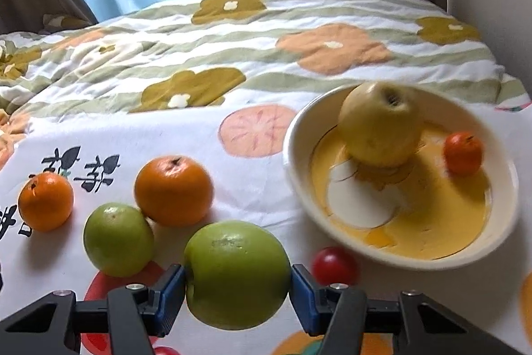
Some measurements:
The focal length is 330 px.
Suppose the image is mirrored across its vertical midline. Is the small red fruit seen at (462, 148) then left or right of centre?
Left.
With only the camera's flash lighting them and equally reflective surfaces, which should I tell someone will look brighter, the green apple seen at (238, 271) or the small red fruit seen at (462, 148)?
The green apple.
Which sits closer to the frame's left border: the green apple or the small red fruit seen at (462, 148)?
The green apple.
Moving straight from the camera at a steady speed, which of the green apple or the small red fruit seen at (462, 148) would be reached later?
The small red fruit.
